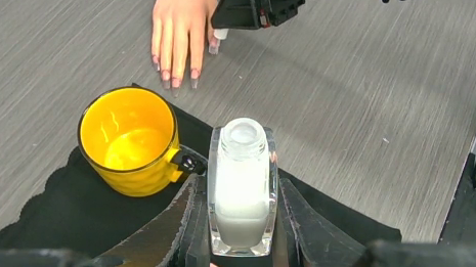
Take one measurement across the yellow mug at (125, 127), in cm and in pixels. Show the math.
Actual size ≈ 11.0 cm
Endpoints: (107, 92), (158, 191)
Size in the image = √((158 - 107)² + (191 - 92)²) = 111 px
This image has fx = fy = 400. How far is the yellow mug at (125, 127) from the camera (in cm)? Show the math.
Distance from the camera = focal length · actual size / size in the image = 400 · 11.0 / 111 = 39.6 cm
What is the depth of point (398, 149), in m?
0.478
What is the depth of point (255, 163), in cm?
11.8
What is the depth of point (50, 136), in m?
0.448
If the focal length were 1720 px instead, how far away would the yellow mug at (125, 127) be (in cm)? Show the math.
Distance from the camera = focal length · actual size / size in the image = 1720 · 11.0 / 111 = 170.5 cm
